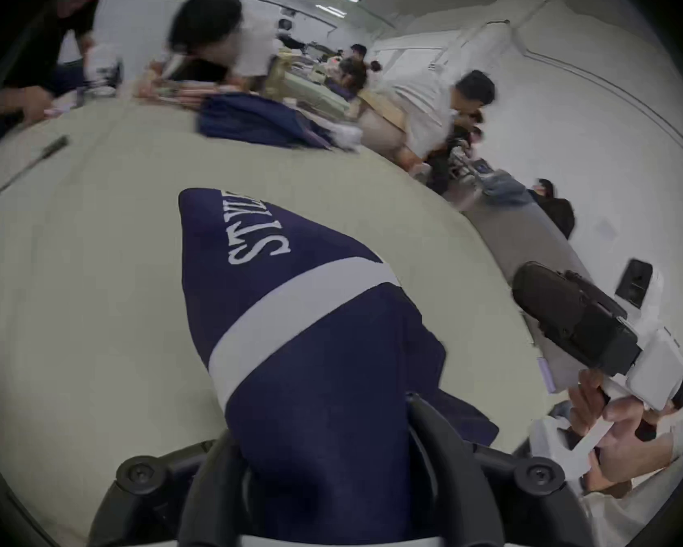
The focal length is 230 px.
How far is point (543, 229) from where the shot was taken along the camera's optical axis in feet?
2.69

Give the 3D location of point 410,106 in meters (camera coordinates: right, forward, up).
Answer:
(0.330, 0.920, 0.820)

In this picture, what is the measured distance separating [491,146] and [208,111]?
3452 millimetres

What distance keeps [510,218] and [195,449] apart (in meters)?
1.37

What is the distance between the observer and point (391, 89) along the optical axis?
0.94 meters

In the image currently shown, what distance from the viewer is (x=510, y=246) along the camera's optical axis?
974mm

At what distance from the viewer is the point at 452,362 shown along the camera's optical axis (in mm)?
335

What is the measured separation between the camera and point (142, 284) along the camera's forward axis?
0.543ft

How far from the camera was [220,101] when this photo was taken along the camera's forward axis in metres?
0.38

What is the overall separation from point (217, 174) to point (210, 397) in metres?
0.31

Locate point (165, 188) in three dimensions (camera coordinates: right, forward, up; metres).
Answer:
(-0.235, 0.240, 0.118)

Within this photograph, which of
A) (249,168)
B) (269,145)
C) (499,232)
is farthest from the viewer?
(499,232)

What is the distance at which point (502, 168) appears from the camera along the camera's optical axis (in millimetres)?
2287

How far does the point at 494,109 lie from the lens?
2450mm

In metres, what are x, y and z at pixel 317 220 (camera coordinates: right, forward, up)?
(-0.039, 0.365, 0.085)

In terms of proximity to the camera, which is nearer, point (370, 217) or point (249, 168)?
point (249, 168)

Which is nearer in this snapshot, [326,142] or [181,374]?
[181,374]

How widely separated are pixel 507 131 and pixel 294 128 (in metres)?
3.36

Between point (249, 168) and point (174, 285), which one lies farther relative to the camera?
point (249, 168)

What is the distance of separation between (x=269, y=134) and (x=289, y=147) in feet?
0.20

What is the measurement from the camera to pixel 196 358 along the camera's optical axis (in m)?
0.16

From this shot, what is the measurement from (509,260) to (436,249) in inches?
27.68

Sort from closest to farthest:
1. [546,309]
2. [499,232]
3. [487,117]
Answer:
[546,309] → [499,232] → [487,117]
